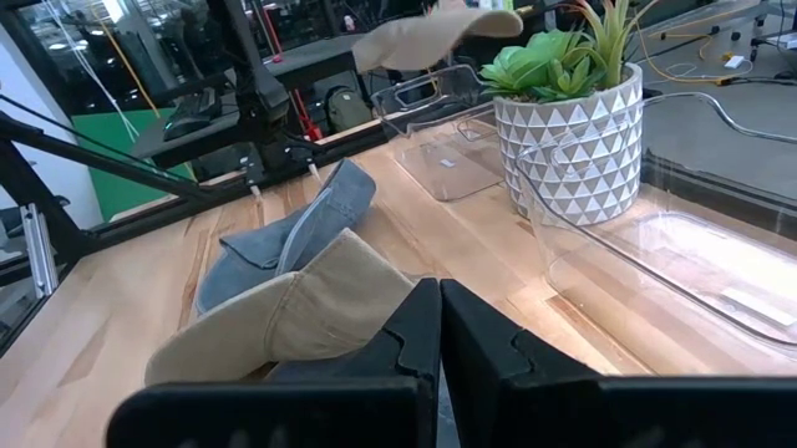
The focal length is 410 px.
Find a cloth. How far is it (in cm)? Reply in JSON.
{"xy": [269, 250], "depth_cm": 48.6}
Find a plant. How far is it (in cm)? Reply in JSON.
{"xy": [546, 72], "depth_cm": 34.8}
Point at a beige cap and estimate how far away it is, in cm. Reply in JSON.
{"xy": [308, 316], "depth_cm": 25.1}
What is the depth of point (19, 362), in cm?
44.6
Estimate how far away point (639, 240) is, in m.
0.353
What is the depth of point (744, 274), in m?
0.292
